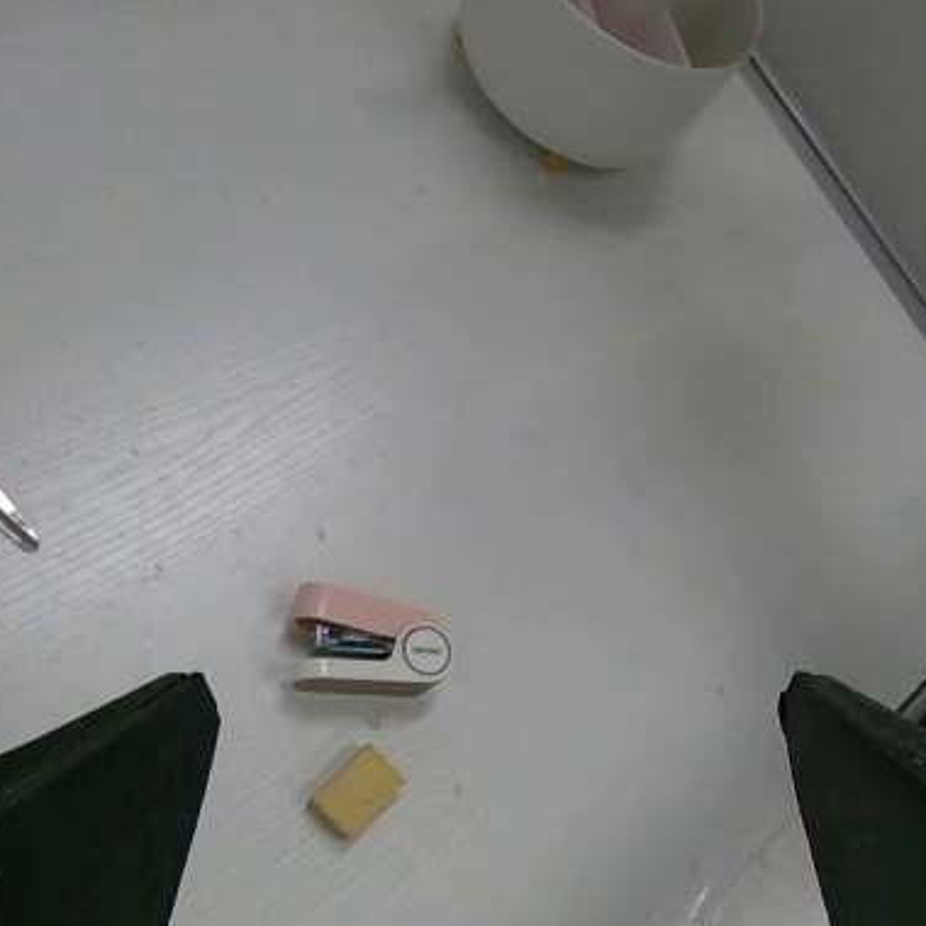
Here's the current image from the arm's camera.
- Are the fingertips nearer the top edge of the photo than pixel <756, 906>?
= yes
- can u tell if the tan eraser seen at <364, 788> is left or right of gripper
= left
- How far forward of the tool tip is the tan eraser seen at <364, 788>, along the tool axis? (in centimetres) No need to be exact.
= 9
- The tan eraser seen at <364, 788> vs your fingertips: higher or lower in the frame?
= lower
